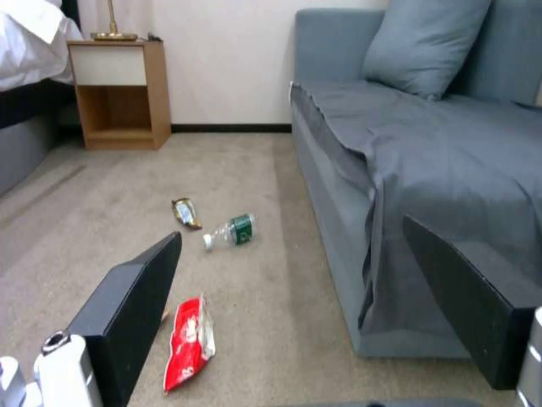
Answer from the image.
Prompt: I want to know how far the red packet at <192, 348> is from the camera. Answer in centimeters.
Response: 52.9

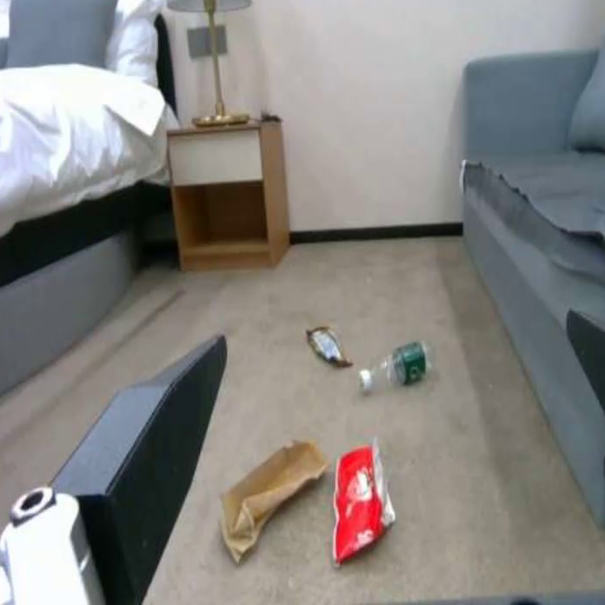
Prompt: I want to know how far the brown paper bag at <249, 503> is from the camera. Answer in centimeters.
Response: 61.5

